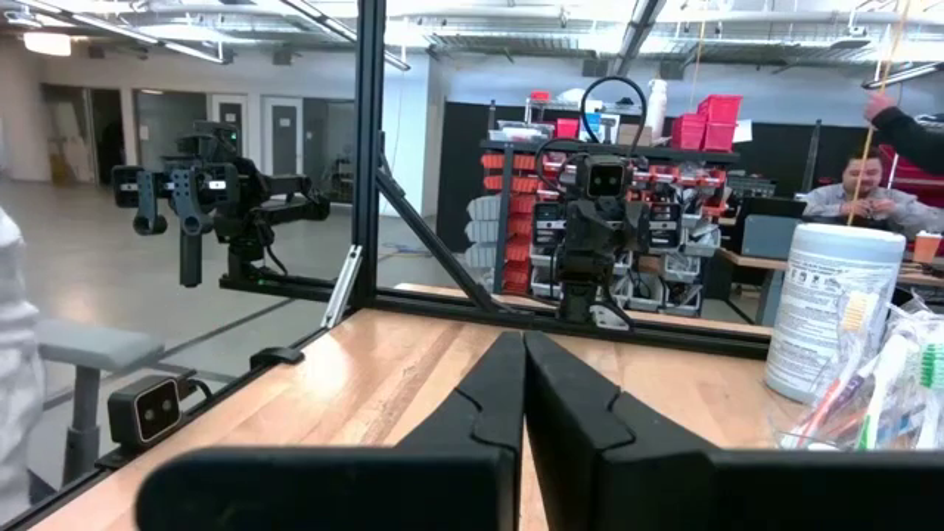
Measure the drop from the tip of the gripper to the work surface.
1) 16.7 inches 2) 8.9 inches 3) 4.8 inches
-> 2
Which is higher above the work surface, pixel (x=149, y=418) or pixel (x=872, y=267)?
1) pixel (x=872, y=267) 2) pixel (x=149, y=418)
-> 1
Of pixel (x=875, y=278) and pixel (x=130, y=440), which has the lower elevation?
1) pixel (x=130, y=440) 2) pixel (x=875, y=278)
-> 1
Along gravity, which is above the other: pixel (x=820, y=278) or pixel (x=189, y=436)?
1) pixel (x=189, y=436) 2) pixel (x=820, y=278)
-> 2
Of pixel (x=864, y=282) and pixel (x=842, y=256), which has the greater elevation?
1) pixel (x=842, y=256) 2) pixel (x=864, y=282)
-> 1
